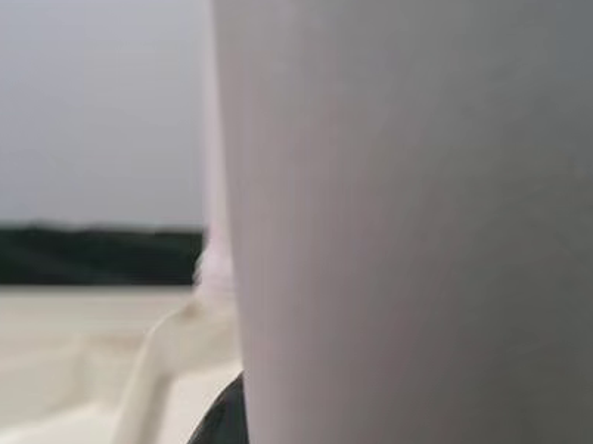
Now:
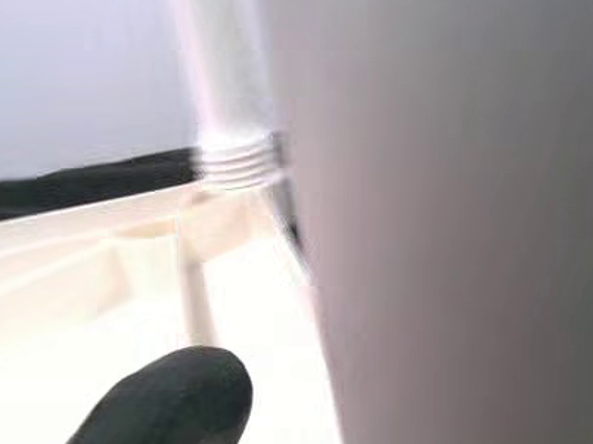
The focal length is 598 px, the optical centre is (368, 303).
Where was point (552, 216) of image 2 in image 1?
out of view
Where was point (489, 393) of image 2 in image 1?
out of view
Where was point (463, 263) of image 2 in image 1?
out of view
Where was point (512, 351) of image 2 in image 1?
out of view
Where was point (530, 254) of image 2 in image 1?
out of view
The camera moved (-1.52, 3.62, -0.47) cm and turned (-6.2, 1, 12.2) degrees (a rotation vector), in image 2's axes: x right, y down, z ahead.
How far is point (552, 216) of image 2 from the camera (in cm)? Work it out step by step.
Match in image 1: out of view, so can't triangulate
Depth: about 5.0 cm
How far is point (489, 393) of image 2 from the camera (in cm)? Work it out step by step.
Match in image 1: out of view, so can't triangulate
Depth: about 5.8 cm
